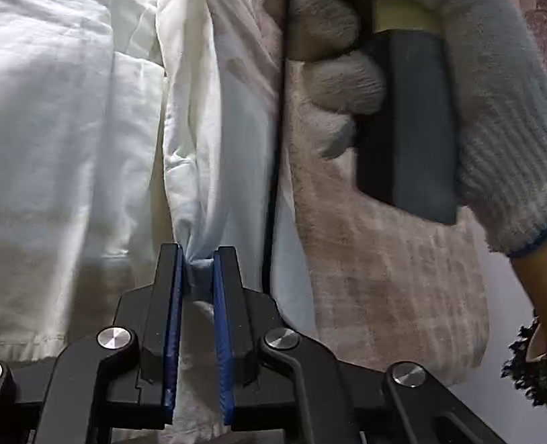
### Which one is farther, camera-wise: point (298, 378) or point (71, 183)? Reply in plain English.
For point (298, 378) versus point (71, 183), the deeper object is point (71, 183).

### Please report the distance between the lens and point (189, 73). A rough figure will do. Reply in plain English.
The z-distance from the camera to point (189, 73) is 0.15 metres.

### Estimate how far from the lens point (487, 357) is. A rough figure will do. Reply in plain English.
Along the camera's viewing axis, point (487, 357) is 1.16 metres out.

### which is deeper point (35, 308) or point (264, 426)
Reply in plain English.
Of the pair point (35, 308) and point (264, 426), the one farther out is point (35, 308).

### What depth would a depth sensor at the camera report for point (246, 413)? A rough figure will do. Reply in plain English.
The picture puts point (246, 413) at a depth of 0.07 metres.

